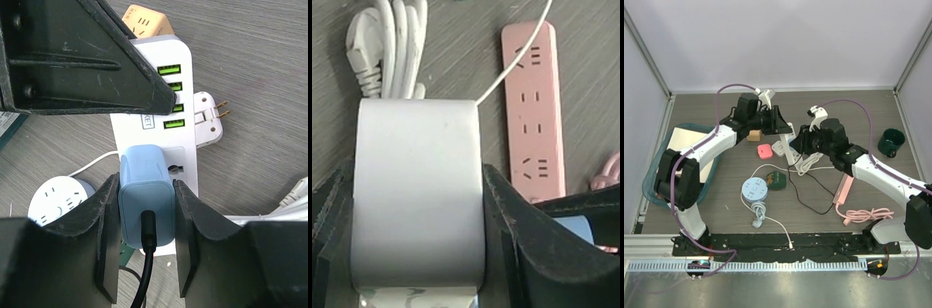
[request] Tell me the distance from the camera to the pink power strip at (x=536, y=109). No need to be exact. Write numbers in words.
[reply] forty-three centimetres
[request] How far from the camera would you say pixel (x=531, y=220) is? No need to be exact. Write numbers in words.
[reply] ten centimetres
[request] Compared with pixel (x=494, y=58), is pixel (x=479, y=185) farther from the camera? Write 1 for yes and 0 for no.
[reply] 0
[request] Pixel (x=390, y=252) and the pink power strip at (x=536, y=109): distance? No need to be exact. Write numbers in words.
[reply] thirty-three centimetres
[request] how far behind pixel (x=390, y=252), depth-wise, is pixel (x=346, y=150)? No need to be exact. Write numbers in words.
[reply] twenty-two centimetres
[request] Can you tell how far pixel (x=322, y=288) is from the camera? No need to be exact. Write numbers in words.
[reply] eight centimetres
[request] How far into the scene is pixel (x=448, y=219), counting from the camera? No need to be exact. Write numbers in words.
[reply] eleven centimetres
